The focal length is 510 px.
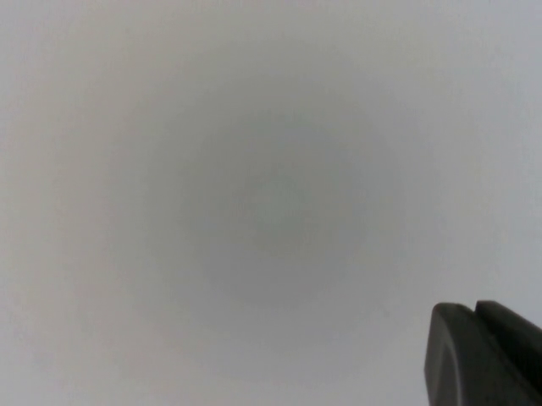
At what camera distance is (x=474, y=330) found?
3.83 inches

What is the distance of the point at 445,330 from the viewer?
102mm

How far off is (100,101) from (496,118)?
0.704 ft

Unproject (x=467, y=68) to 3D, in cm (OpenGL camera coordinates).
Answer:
(10.6, 7.6, -28.3)

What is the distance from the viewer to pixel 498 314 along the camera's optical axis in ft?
0.352

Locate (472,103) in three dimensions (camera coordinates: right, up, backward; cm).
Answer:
(11.0, 5.8, -28.7)

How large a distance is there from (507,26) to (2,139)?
0.905 ft

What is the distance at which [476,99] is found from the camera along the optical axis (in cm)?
28.7

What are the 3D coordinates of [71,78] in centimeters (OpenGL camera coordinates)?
(-10.3, 6.6, -26.6)

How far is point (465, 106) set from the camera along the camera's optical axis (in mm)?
287

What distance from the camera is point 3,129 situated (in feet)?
0.865

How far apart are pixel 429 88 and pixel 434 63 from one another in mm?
13

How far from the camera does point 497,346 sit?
0.093m

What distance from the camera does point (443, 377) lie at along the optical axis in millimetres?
103

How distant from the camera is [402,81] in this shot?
0.919 feet
